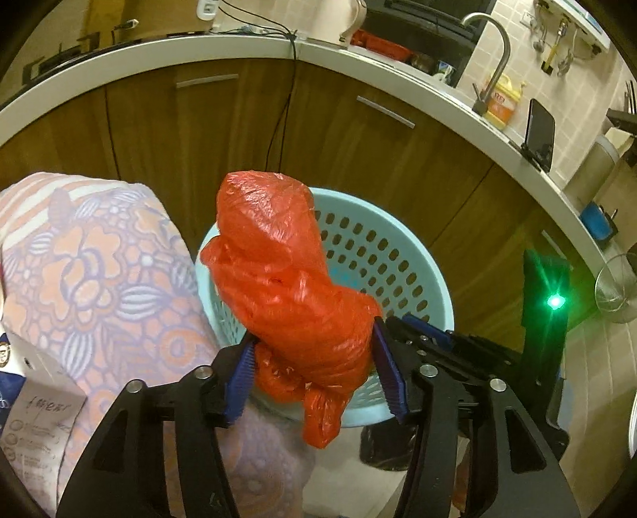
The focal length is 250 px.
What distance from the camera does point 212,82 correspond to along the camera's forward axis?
13.72 inches

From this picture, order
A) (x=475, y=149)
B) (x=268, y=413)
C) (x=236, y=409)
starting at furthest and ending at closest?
(x=475, y=149) > (x=268, y=413) > (x=236, y=409)

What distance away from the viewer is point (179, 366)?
0.354ft

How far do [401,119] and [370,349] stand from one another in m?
0.485

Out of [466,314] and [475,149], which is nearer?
[475,149]

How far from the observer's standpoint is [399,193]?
54.1 cm

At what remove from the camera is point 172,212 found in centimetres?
50.2

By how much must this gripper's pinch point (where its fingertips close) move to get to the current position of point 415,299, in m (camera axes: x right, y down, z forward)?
(0.125, 0.011, 0.165)

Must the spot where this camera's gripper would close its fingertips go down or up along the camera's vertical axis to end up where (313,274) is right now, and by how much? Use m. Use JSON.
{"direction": "up", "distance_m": 0.030}

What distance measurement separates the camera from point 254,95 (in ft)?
1.498

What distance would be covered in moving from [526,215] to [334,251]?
42.5cm

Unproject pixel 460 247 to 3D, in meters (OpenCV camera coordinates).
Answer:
(0.340, -0.040, 0.517)

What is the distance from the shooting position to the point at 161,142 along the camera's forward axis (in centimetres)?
35.5

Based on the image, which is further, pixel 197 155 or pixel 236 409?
pixel 197 155

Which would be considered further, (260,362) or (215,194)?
(215,194)

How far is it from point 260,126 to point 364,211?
42.7 centimetres

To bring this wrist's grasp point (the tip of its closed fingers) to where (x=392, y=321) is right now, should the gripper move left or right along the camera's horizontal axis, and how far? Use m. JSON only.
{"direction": "right", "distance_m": 0.064}

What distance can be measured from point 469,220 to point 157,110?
66.8cm

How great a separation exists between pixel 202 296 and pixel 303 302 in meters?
0.117

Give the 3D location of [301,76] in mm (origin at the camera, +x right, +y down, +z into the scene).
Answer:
(-41, -463, 476)

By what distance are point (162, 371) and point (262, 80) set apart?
0.584 m

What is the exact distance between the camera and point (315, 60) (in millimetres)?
424

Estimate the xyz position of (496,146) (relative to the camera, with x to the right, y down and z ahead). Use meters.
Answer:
(0.338, -0.223, 0.333)

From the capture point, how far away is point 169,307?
125 mm

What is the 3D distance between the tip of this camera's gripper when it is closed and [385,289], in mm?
238

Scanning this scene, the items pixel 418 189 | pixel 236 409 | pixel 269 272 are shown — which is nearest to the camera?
pixel 236 409

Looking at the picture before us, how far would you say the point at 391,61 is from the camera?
2.364 feet
